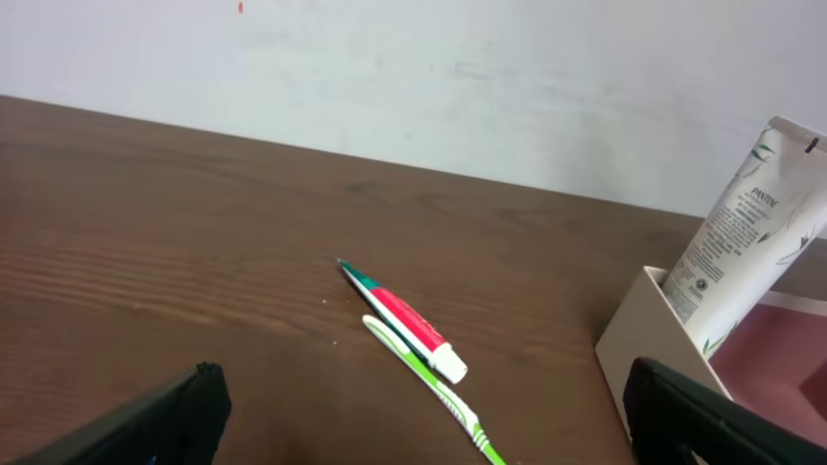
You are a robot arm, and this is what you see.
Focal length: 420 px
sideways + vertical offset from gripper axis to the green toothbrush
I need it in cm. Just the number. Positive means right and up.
[3.4, -15.7]
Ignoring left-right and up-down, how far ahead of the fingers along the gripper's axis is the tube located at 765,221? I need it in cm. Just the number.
15.5
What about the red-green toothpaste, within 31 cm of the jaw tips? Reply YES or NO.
YES
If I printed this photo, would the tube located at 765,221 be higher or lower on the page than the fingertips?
higher
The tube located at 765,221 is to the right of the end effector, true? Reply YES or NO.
YES
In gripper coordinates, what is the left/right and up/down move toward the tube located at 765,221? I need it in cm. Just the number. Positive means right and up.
[20.8, -3.0]
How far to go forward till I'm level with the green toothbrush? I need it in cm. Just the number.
12.2
